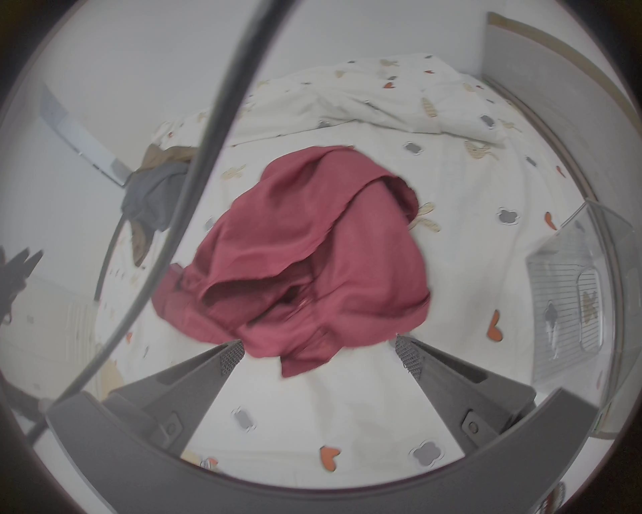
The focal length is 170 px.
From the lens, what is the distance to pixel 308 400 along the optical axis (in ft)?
0.618

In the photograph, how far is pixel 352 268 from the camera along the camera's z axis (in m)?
0.149

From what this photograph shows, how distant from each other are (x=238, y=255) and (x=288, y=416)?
22.8 centimetres

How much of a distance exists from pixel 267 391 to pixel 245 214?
24.3cm

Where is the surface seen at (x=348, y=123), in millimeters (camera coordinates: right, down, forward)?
(74, -353, 386)

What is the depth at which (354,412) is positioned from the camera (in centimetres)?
17.1

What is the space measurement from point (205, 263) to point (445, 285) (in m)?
0.330

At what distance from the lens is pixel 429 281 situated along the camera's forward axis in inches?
8.28

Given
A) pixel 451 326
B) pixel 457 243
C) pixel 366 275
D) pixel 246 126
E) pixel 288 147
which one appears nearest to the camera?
pixel 366 275

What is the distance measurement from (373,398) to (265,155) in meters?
0.561

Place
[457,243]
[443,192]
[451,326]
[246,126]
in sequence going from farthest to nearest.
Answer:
[246,126] → [443,192] → [457,243] → [451,326]

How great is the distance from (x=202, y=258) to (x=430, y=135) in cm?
51.2

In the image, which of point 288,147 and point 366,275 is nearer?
point 366,275

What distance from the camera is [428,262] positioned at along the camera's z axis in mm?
220

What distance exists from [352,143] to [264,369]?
18.53 inches

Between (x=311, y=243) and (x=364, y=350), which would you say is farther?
(x=364, y=350)

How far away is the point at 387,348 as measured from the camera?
0.640ft

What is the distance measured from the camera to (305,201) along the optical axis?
0.162 m

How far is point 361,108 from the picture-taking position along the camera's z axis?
0.332m

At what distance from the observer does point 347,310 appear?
148mm

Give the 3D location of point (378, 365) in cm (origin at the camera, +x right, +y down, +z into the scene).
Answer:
(7.2, 13.5, 18.9)

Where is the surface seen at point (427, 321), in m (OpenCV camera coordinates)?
(0.138, 0.082, 0.194)

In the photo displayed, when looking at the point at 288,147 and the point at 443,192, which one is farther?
the point at 288,147
